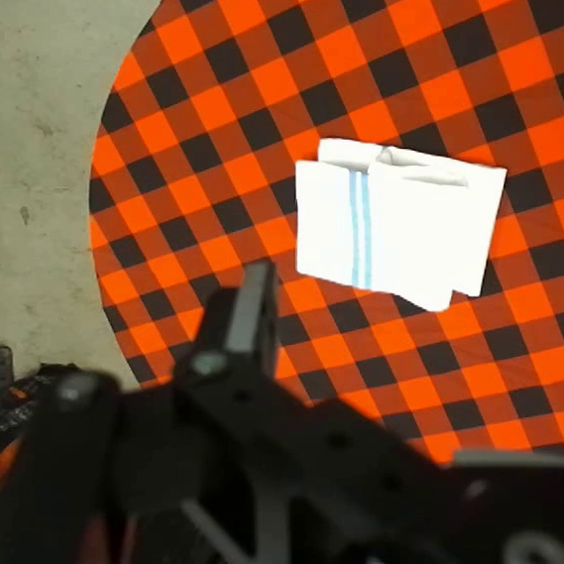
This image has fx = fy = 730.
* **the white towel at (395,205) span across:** 0.208m
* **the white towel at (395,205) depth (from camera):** 0.736m
